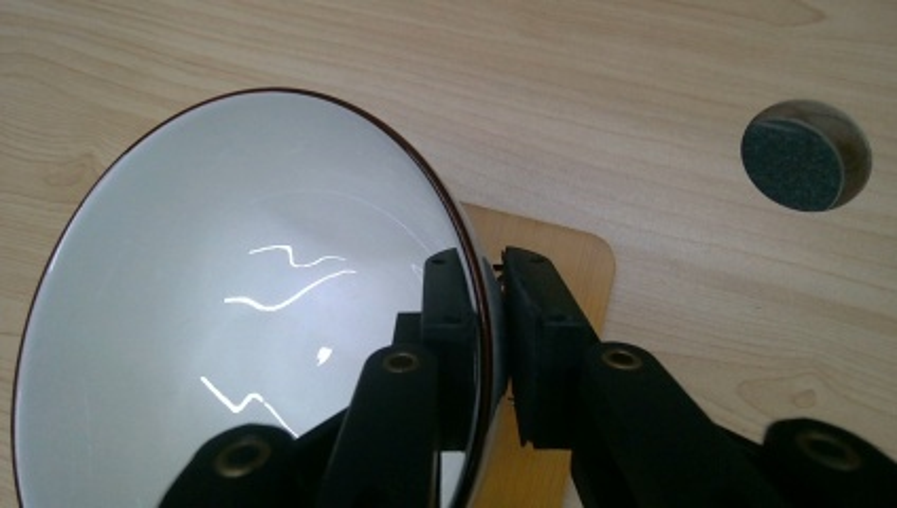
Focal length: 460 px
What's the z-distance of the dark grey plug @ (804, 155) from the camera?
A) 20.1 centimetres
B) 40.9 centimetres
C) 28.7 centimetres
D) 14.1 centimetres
A)
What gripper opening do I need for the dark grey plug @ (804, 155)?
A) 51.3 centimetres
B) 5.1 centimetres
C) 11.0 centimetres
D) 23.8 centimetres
B)
